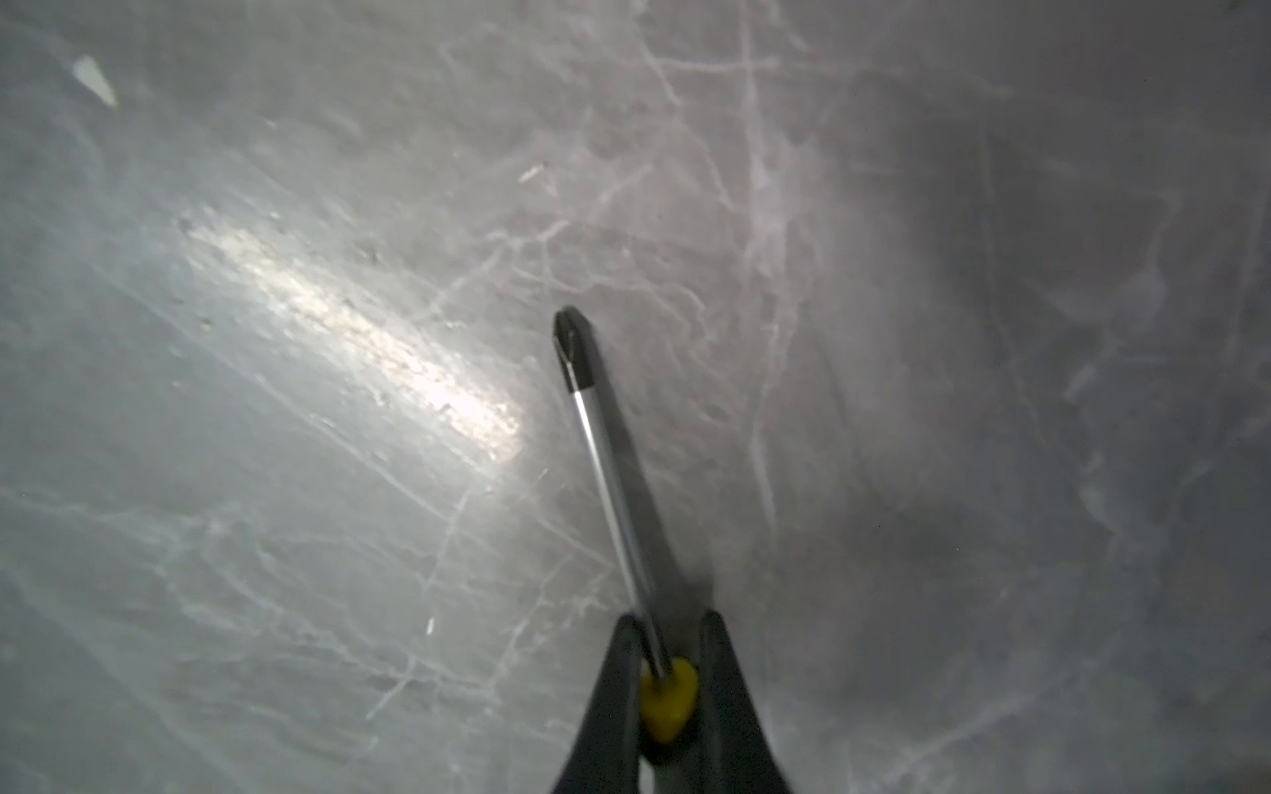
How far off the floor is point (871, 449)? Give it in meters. roughly 0.000 m
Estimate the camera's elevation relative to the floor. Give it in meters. roughly 0.079 m
